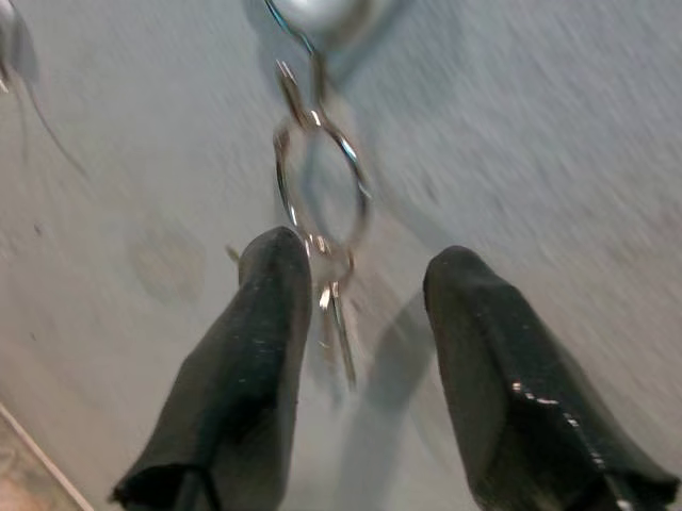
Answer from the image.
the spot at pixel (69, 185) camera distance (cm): 25.9
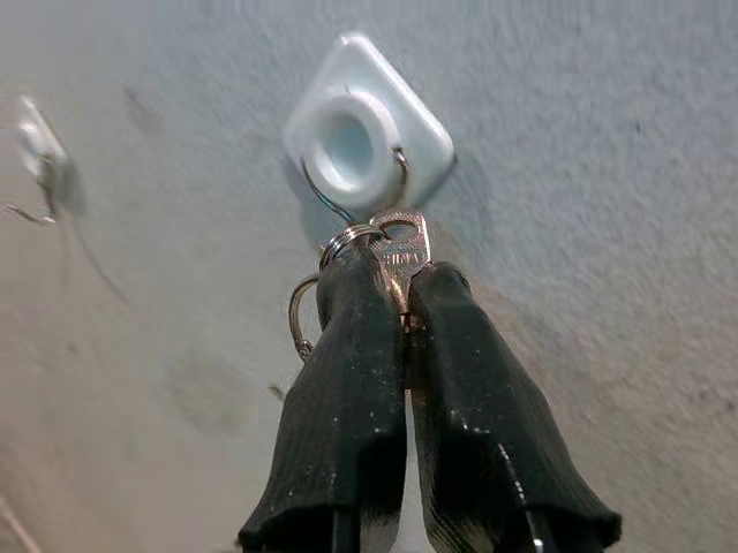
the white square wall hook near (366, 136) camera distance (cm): 12.3
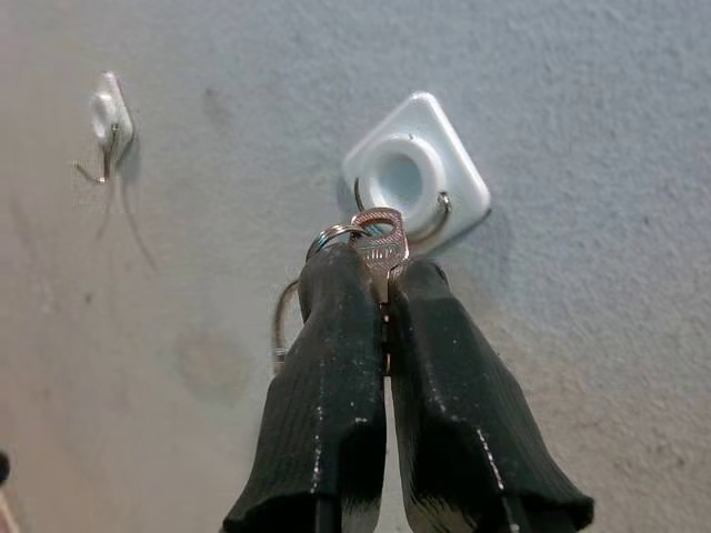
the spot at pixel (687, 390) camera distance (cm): 11.3
